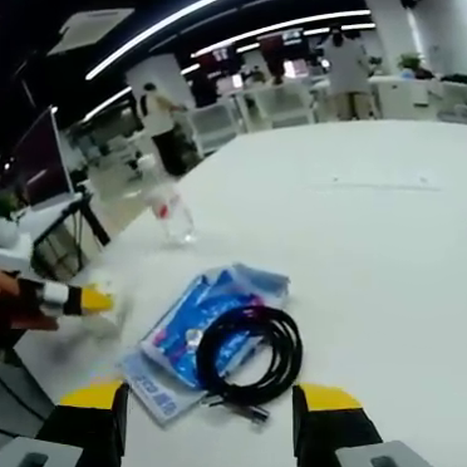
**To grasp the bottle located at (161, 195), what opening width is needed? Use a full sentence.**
The span of the bottle located at (161, 195) from edge to edge is 56 millimeters.

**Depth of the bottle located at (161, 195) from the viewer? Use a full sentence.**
The bottle located at (161, 195) appears at a camera distance of 451 millimeters.

